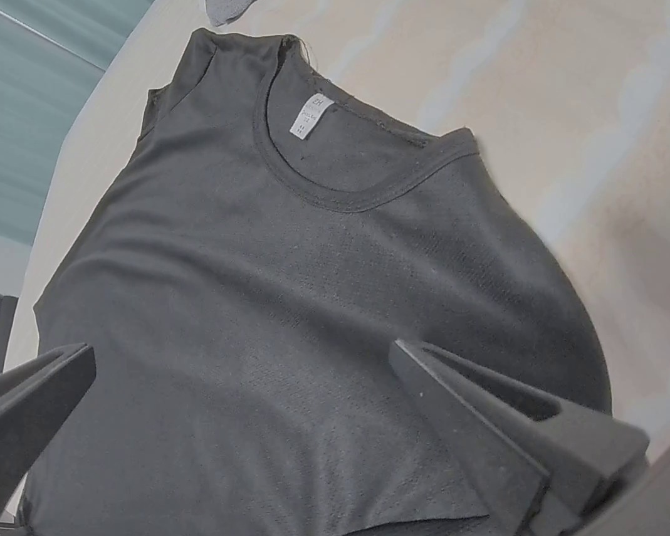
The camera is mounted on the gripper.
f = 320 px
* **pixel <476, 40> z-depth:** 14.5 cm
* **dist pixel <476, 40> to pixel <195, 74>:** 30.2 cm
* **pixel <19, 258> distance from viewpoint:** 171.0 cm
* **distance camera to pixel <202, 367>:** 19.3 cm
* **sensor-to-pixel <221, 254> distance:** 20.8 cm
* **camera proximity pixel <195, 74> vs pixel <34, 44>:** Pixel <195, 74>
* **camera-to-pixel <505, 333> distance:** 11.9 cm
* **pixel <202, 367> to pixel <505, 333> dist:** 16.4 cm
